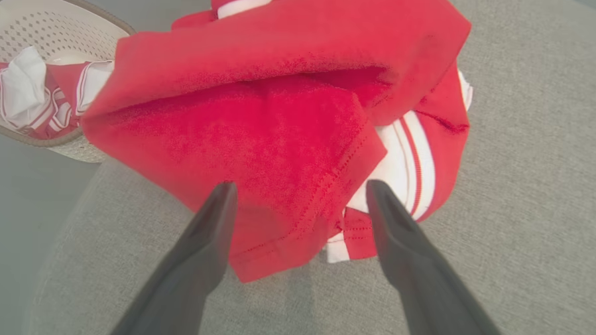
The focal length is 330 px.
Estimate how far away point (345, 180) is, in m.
0.15
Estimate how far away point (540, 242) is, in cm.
21.0
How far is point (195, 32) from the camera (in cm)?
14.9
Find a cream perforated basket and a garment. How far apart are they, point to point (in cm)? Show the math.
Cream perforated basket: pixel (41, 18), depth ≈ 57.1 cm
Garment: pixel (247, 97), depth ≈ 14.5 cm
Gap in the image plane ≈ 52.0 cm
Depth gap = 57.1 - 14.5 = 42.6 cm
Total distance = √(gap in the image plane² + depth gap²) = √(52.0² + 42.6²) = 67.2 cm
